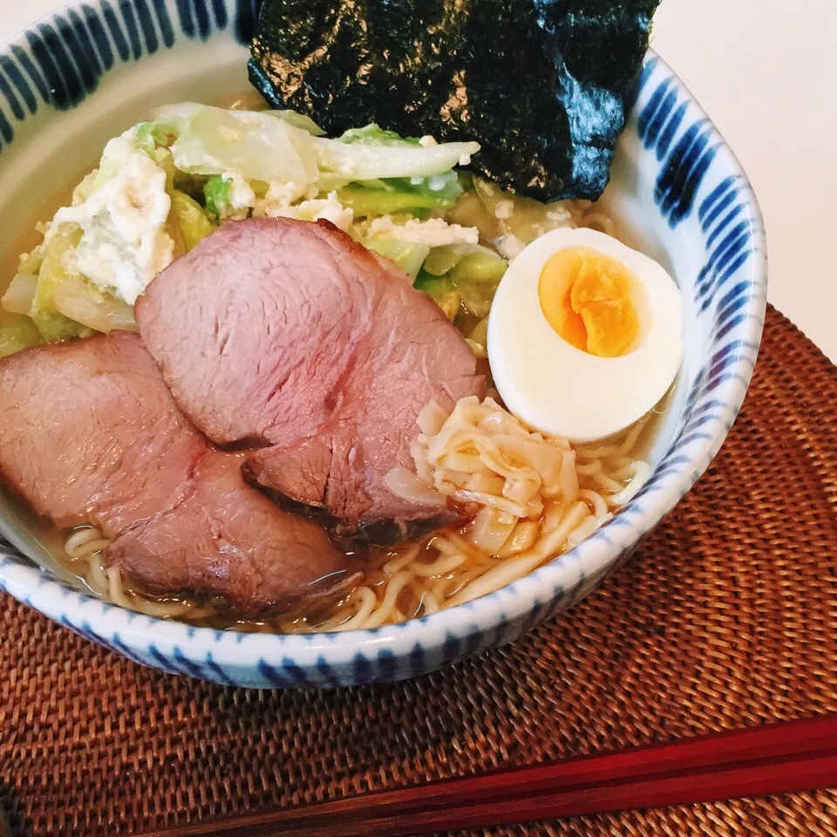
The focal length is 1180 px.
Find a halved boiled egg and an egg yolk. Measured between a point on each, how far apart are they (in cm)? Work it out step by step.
Halved boiled egg: pixel (583, 335), depth ≈ 28.6 cm
Egg yolk: pixel (590, 302), depth ≈ 28.9 cm
Offset in the image plane ≈ 0.9 cm
Depth offset = 28.9 - 28.6 = 0.3 cm
Straight-line distance = sqrt(offset in the image plane^2 + depth offset^2) = sqrt(0.9^2 + 0.3^2) = 0.9 cm
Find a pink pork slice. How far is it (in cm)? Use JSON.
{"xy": [309, 365], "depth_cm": 28.0}
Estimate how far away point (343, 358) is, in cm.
28.2
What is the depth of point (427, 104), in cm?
31.1
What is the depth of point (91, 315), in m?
0.300
